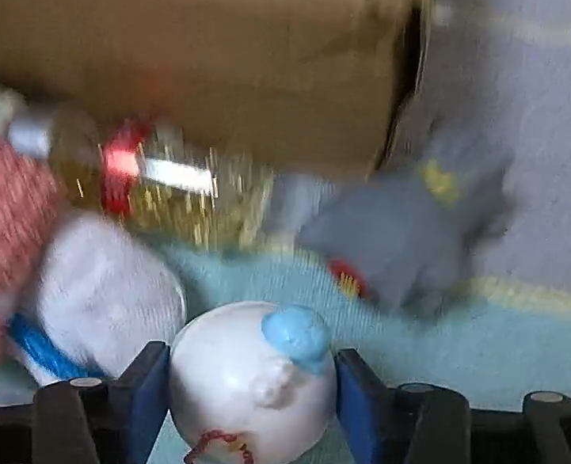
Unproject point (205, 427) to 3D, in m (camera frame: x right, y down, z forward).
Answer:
(-0.017, 0.042, 0.122)

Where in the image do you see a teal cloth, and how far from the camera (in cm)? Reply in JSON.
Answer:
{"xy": [479, 353], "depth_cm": 20.9}

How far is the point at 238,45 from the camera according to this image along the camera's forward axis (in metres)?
0.17

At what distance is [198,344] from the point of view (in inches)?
5.07

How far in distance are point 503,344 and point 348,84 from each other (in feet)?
0.37

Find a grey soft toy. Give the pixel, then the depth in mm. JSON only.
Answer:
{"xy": [412, 230], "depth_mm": 191}

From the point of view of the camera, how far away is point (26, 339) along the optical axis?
187 mm

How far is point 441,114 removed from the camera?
0.850 ft

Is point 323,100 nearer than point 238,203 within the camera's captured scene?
Yes

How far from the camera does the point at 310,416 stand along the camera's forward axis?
0.12 meters

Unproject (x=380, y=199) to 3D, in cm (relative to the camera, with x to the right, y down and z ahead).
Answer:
(3.3, -1.1, 20.1)

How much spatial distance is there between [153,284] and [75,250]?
29mm

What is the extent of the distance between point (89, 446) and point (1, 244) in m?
0.12

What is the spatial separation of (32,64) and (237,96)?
8.6cm

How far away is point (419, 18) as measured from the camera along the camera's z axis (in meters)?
0.15

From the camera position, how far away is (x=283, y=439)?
123 mm

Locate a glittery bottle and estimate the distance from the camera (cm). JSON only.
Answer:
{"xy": [162, 175], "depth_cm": 20.7}

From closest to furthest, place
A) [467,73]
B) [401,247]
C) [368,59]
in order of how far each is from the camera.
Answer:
[368,59]
[401,247]
[467,73]

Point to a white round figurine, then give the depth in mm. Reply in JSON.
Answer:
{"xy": [249, 397], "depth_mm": 120}

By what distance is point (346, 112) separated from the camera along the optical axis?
0.637 ft

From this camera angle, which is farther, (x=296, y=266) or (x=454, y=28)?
(x=454, y=28)
